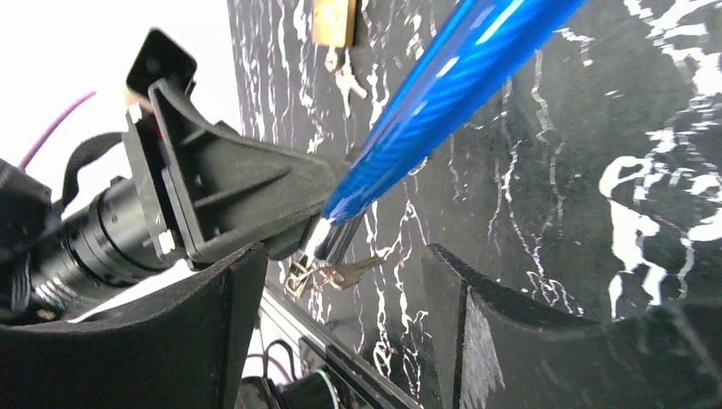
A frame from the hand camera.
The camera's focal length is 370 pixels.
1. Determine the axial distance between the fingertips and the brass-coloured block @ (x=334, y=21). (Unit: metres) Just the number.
0.238
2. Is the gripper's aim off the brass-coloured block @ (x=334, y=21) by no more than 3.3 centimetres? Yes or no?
Yes.
